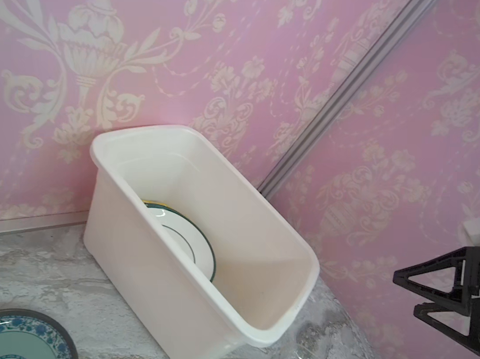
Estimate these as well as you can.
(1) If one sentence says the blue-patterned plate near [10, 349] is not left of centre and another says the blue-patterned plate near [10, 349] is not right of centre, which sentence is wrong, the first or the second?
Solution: The first
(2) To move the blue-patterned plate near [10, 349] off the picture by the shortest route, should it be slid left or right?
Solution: Left
